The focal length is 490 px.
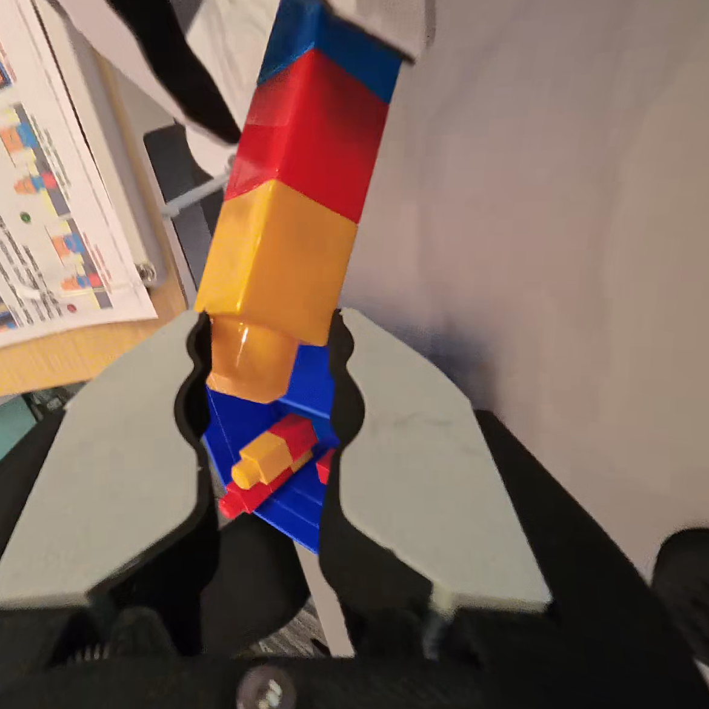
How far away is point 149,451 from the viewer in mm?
77

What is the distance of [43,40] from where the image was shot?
0.727 feet

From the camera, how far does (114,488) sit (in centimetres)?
7.0

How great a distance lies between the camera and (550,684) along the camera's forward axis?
2.28 inches

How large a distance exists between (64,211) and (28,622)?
0.932 feet

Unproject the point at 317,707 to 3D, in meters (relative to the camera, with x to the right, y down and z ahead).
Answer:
(-0.004, 0.035, 0.048)

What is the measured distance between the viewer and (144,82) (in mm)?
135

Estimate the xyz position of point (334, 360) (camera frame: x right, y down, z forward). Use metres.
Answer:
(-0.006, 0.002, 0.124)

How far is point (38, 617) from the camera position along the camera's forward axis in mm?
53

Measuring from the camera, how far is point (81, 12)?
0.123 m

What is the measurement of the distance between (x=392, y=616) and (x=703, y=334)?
30.2 cm

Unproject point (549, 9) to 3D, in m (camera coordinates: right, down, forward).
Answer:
(0.092, -0.170, 0.264)

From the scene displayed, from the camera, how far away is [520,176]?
31.2 centimetres

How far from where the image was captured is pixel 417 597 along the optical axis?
0.065 metres
